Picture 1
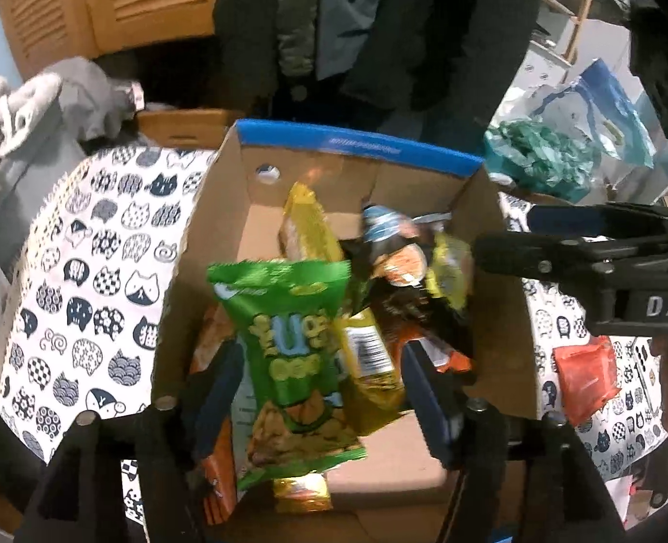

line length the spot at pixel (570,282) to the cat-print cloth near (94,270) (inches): 15.3
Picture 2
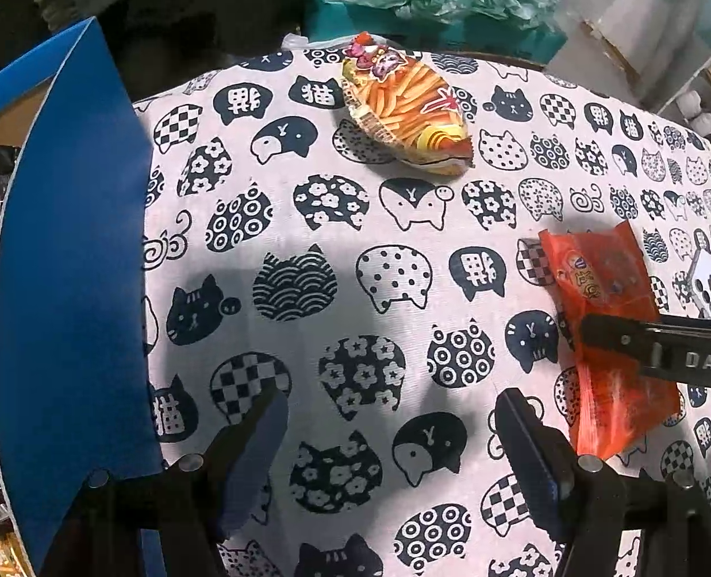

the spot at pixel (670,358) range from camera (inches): 4.1
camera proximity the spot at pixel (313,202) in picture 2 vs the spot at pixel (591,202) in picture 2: spot at pixel (313,202) in picture 2
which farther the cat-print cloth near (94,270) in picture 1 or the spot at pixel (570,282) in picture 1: cat-print cloth near (94,270) in picture 1
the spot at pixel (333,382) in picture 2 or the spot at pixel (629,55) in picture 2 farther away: spot at pixel (629,55) in picture 2
